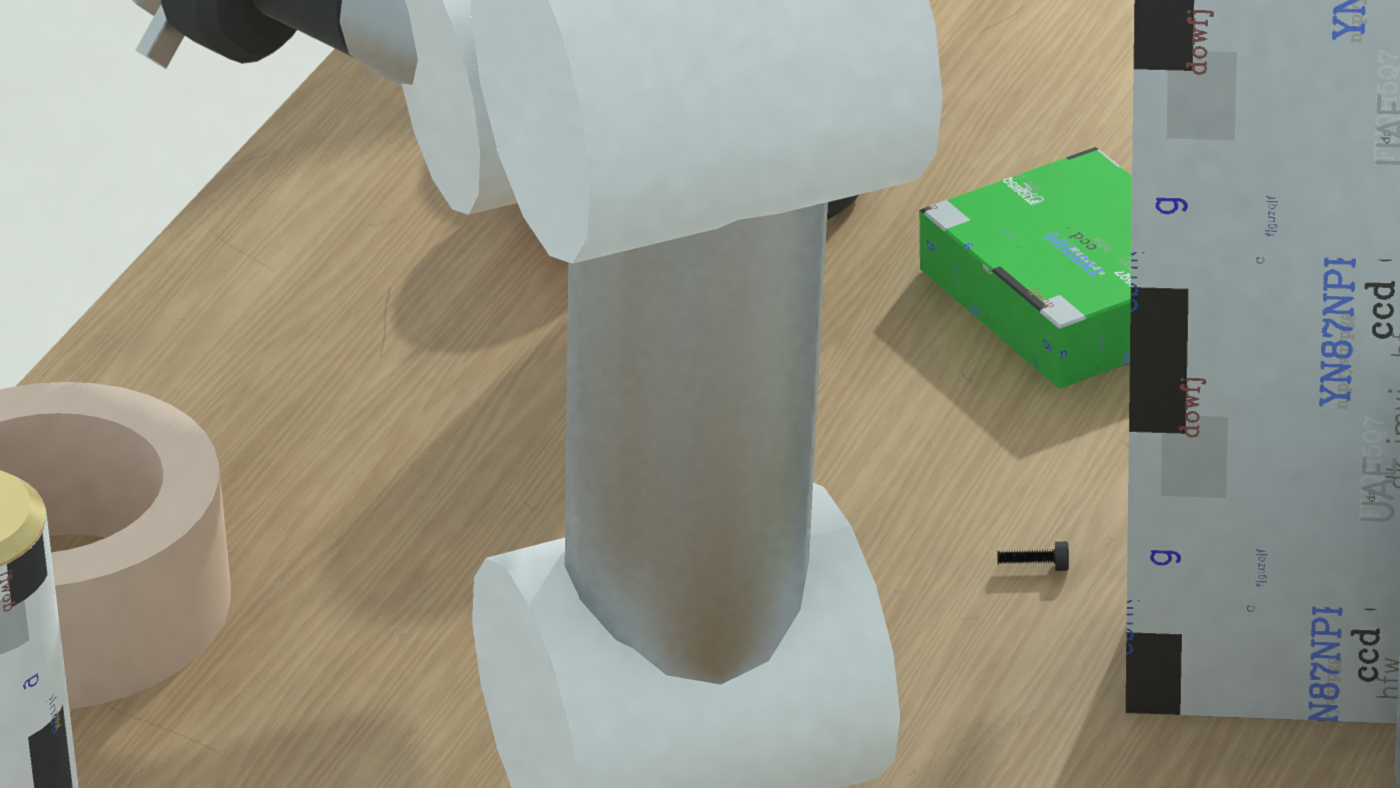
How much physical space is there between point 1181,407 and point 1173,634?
84mm

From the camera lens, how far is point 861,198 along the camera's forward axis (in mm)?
2049

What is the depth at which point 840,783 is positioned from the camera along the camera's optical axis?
156.4 cm

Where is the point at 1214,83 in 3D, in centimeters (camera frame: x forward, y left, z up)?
(167.1, -14.7, 8.9)

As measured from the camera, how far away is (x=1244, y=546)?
5.785 ft

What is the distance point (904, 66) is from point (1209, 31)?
0.287 metres

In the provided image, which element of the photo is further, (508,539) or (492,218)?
(492,218)

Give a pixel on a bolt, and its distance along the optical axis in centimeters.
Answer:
(1038,556), 186.4 centimeters

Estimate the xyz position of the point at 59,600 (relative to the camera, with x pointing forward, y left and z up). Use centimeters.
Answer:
(179.9, 19.7, -6.3)

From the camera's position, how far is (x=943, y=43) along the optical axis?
6.998 feet

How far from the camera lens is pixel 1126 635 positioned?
1.787 metres

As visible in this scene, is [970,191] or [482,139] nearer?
[482,139]

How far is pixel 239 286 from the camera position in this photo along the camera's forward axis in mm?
2016

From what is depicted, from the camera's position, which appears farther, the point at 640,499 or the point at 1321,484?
the point at 1321,484

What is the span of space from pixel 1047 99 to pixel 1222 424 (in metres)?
0.380

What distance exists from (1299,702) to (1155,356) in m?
0.135

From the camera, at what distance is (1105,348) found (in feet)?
6.399

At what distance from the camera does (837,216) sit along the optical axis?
2.040 meters
